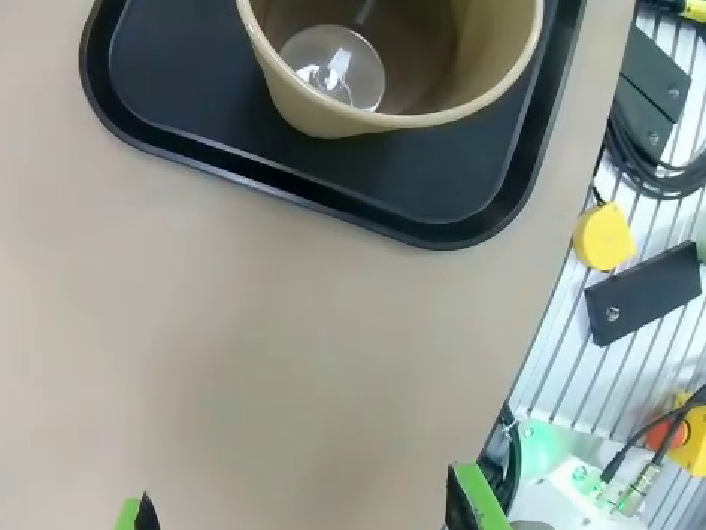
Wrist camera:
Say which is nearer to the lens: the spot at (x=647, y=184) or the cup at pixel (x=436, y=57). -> the cup at pixel (x=436, y=57)
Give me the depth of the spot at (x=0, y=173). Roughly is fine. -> around 265 millimeters
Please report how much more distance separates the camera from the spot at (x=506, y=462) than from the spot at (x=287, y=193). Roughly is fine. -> around 206 millimeters
